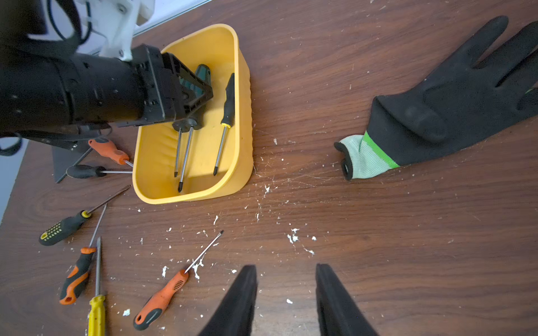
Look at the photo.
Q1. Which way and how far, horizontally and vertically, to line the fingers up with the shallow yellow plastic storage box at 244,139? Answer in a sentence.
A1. Move the gripper 0.050 meters to the left and 0.011 meters up.

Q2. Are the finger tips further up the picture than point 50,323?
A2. Yes.

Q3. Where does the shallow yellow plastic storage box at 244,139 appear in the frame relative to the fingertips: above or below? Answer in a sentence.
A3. The shallow yellow plastic storage box at 244,139 appears above the fingertips in the frame.

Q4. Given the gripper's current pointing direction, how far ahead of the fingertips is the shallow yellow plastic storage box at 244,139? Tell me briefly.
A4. Close to 0.174 meters.

